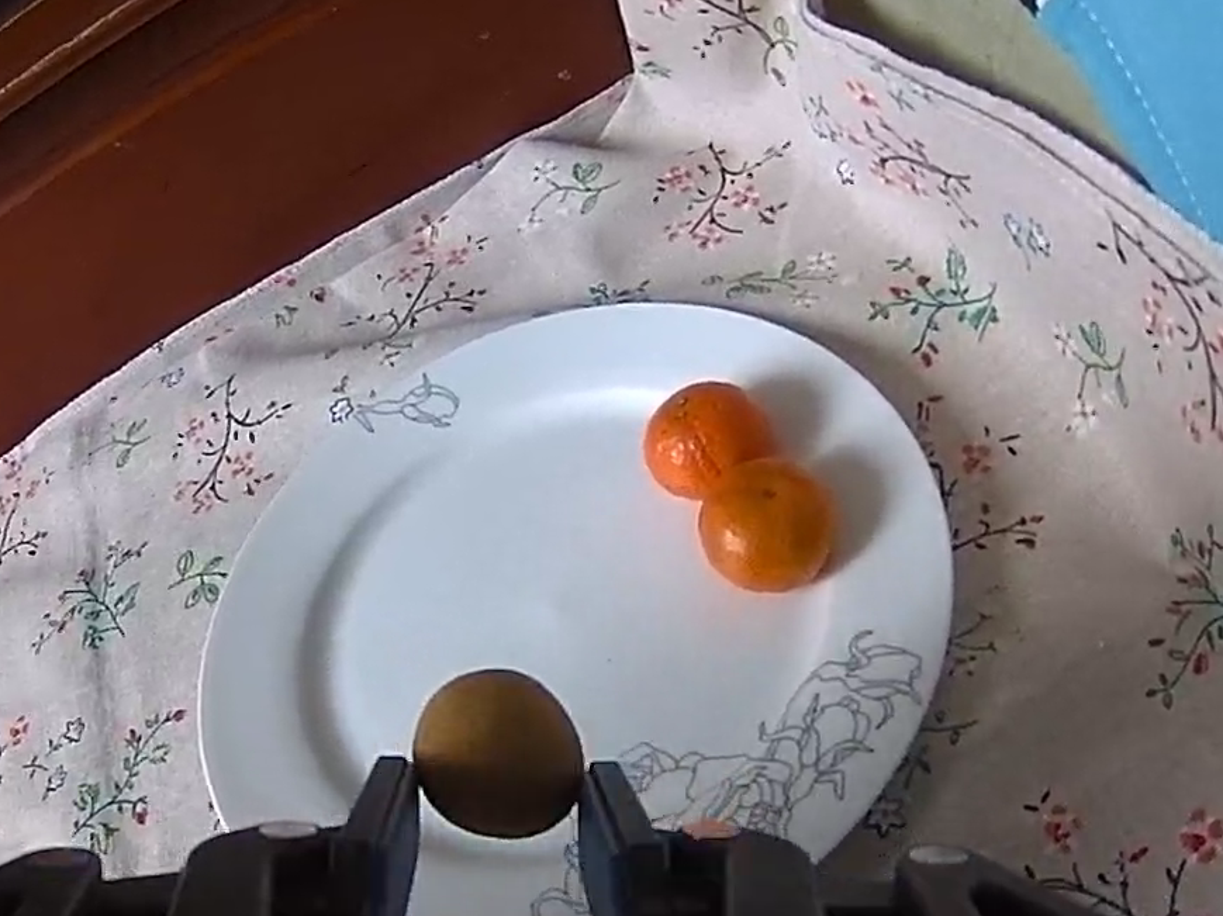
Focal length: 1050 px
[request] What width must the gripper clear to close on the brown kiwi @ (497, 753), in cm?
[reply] 2.4 centimetres
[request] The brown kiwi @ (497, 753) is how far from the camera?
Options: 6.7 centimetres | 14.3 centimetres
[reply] 14.3 centimetres
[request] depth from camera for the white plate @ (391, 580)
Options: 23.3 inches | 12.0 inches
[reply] 12.0 inches
